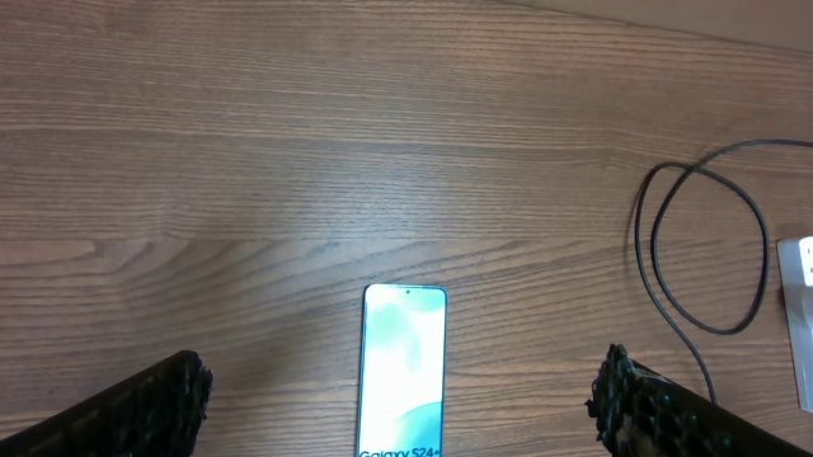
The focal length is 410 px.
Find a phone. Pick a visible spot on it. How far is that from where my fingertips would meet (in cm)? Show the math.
Where the fingertips would meet: pixel (403, 375), depth ≈ 9.5 cm
Phone: pixel (404, 309), depth ≈ 36.6 cm
Ahead = object depth - fingertip depth = 36.6 - 9.5 = 27.1 cm
Right of the fingertips ≈ -0.2 cm
Down from the fingertips ≈ 3.7 cm
Total distance = √(ahead² + right² + down²) = √(27.1² + (-0.2)² + 3.7²) = 27.4 cm
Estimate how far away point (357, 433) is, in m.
0.35
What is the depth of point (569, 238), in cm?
42.9
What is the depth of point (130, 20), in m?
0.34
